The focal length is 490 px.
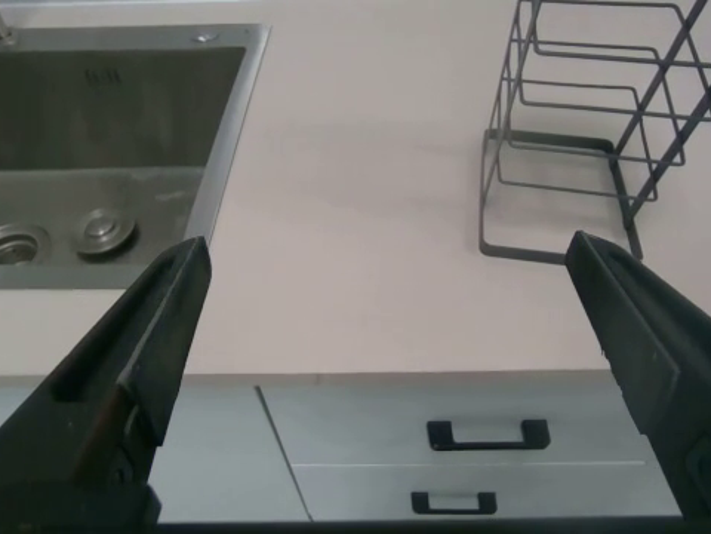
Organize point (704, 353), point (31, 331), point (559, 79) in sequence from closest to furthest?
point (704, 353) < point (31, 331) < point (559, 79)

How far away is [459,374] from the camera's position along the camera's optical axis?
12.46 inches

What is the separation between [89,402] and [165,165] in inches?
27.49

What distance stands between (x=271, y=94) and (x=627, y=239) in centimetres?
38.3

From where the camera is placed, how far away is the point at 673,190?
436 mm

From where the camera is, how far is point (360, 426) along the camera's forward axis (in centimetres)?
41.3

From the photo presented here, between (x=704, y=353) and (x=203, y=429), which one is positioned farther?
(x=203, y=429)

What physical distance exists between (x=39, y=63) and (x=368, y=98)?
43.9cm

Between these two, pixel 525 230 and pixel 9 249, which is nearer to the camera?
pixel 525 230

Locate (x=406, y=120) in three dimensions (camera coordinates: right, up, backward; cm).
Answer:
(5.3, 14.9, -49.5)

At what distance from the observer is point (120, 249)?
62.4cm

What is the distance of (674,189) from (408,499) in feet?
1.54

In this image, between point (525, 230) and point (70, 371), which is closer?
point (70, 371)

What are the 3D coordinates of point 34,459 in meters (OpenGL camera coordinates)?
(-0.046, -0.027, -0.068)

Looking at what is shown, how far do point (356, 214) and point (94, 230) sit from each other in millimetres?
407

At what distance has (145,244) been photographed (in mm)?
633

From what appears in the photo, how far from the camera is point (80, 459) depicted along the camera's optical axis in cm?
6.8

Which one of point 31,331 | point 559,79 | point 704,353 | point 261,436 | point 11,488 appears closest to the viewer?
point 11,488

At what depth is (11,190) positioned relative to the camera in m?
0.70

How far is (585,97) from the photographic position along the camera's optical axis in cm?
54.0

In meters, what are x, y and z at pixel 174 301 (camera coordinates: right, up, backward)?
(-0.039, -0.008, -0.104)

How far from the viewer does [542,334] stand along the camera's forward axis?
0.33 metres

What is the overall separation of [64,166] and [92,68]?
17.1 centimetres
